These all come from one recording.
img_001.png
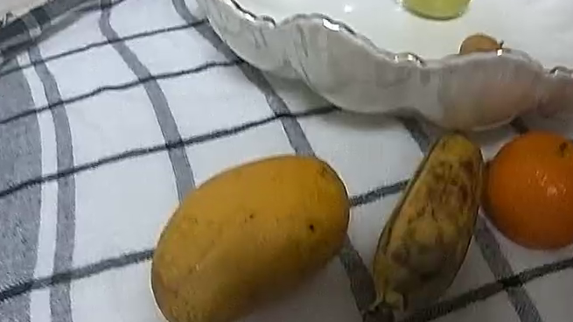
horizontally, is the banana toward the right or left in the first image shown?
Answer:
right
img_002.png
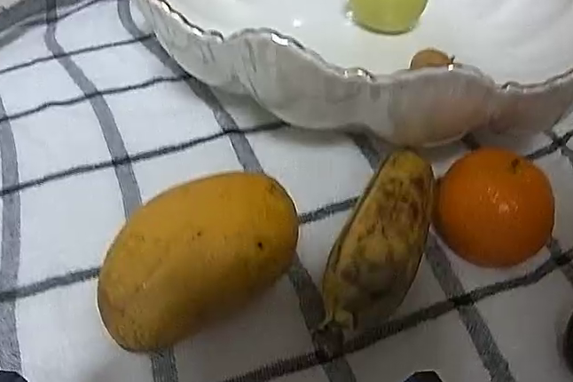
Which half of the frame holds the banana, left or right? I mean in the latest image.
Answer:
right
